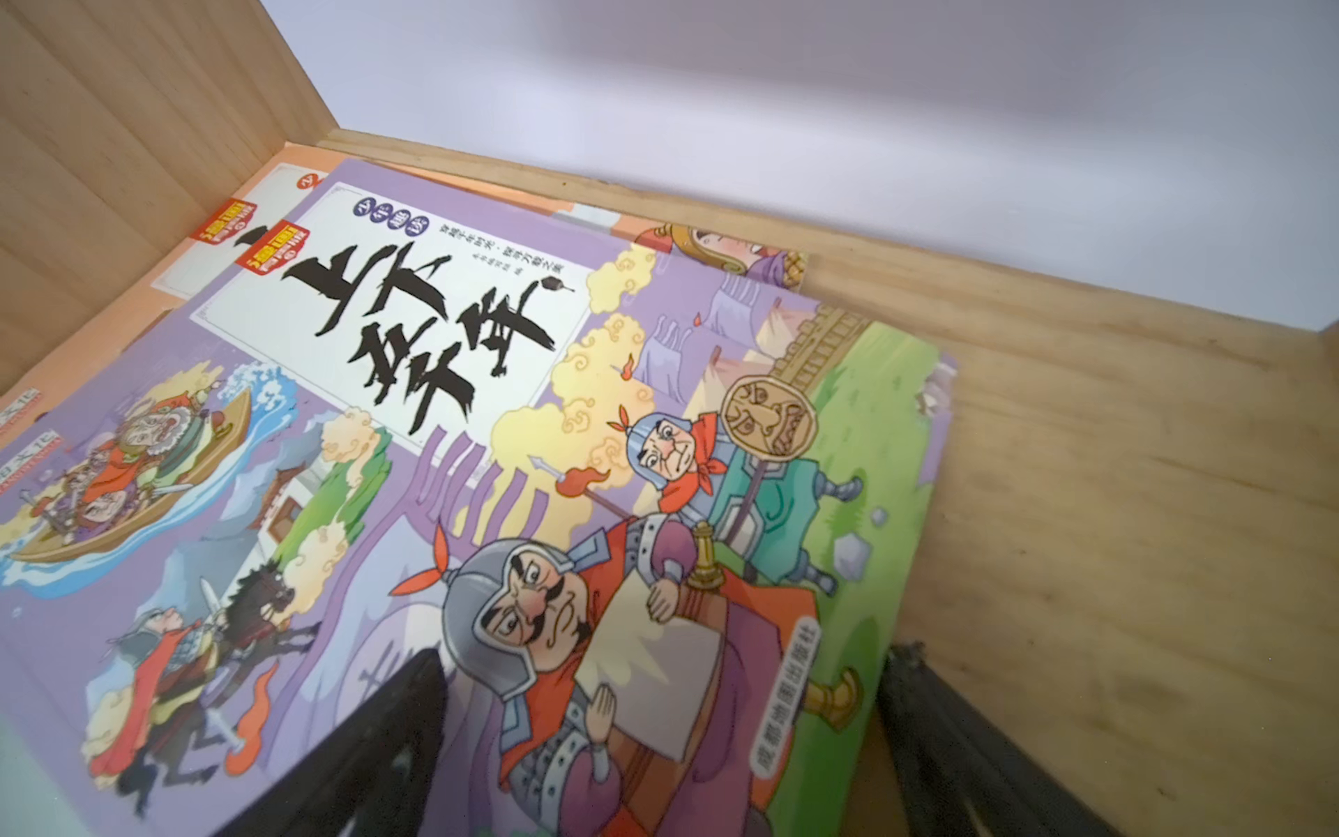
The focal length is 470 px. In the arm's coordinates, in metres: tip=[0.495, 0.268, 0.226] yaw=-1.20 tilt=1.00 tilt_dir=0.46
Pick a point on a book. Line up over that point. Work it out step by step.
Book: pixel (485, 437)
Spot straight below the gripper: (660, 677)
Gap right in the image ≈ -0.044 m
Gap up in the image ≈ 0.048 m
Image right, in the arm's axes = (cos(yaw), sin(yaw)) = (cos(-1.20), sin(-1.20)) = (0.362, -0.932)
Image up, in the arm's axes = (-sin(yaw), cos(yaw)) = (0.932, 0.362)
Move = gap right × image right + gap up × image up = -0.044 × (0.362, -0.932) + 0.048 × (0.932, 0.362) = (0.029, 0.058) m
Goal = tip + move = (0.495, 0.268) + (0.029, 0.058) = (0.524, 0.326) m
Length of the move = √(0.029² + 0.058²) = 0.065 m
Lined up before the move (within 0.02 m)? 0.065 ≥ 0.02, so no
